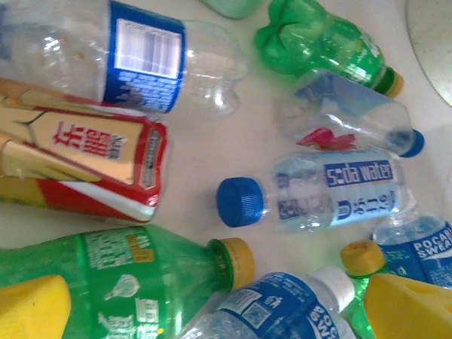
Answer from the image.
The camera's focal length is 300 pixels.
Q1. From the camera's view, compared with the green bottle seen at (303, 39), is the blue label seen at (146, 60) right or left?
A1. left

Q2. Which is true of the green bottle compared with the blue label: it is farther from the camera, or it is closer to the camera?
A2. farther

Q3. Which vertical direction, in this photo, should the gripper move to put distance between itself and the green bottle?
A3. down

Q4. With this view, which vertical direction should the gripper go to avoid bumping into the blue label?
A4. down

